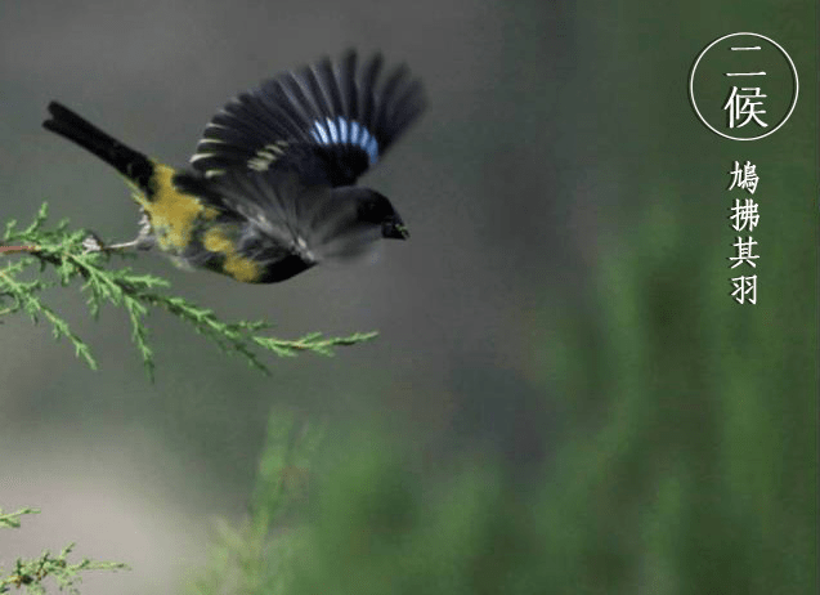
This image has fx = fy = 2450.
Need depth of the flying bird located at (272, 171) from the camera. Give it in m.
Answer: 1.14 m
What depth would a depth sensor at the camera report for point (752, 502) (m)?
Answer: 1.64 m
Find the depth of point (361, 253). Give it in m.
Answer: 1.05 m
Distance of point (353, 111) from the lens (m)?
Answer: 1.46 m
Can you tell how far point (596, 487) is from the camera (m)?
Answer: 1.67 m
Please determine how far apart point (361, 253) and the flying bird located at (272, 171) are. Give it in m.
Answer: 0.10 m
how far away is point (752, 502) from point (353, 111)
Give it in m.
Answer: 0.40 m
